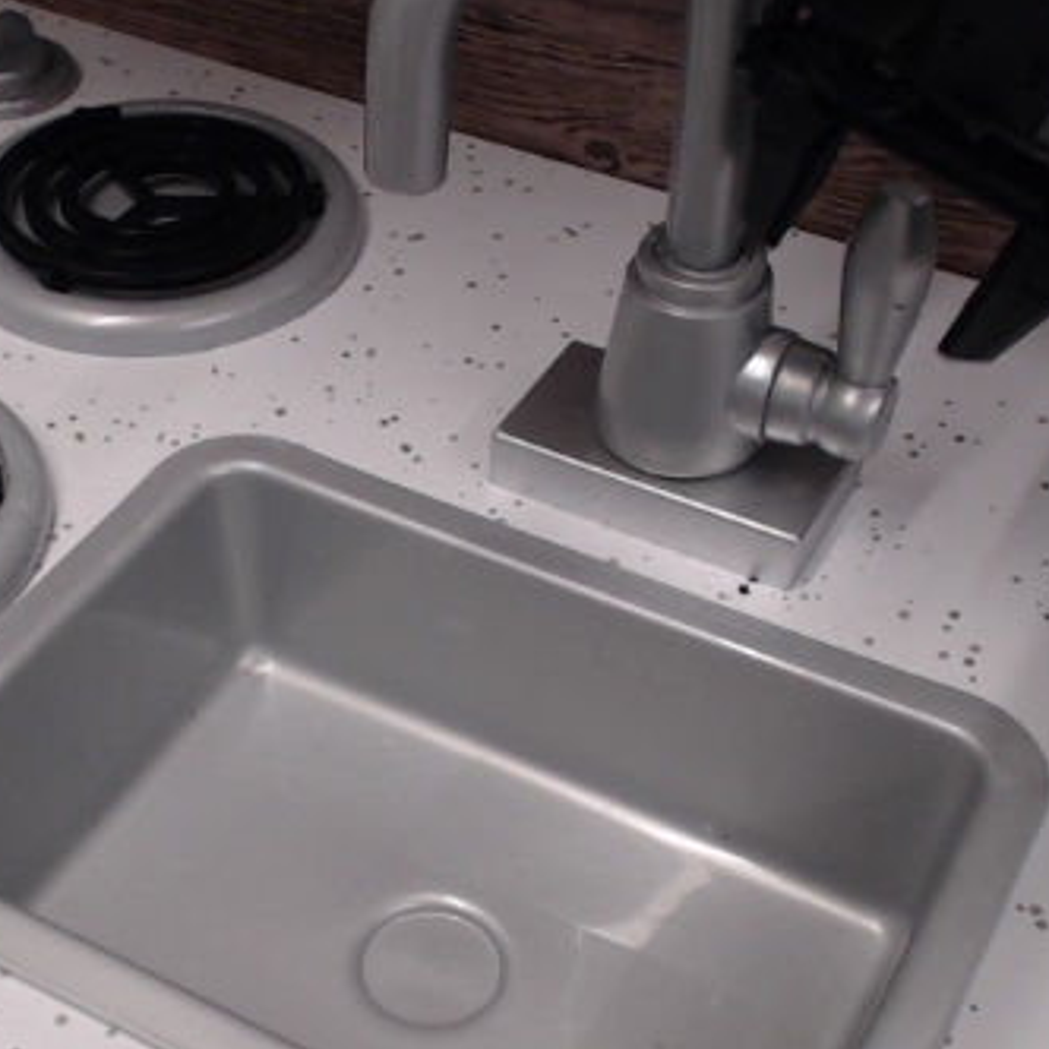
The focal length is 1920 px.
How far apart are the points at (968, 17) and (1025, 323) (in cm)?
7.6
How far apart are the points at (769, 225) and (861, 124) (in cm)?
3.5
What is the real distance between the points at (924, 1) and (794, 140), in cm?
3.9
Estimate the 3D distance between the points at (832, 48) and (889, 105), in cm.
1.8
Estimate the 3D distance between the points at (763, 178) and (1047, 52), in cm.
7.7
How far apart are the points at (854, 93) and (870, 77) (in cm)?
0.6
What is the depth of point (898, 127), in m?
0.417
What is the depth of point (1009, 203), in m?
0.416
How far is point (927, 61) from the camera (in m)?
0.392
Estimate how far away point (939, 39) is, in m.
0.386
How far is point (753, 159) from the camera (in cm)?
43.6
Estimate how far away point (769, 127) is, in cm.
42.4
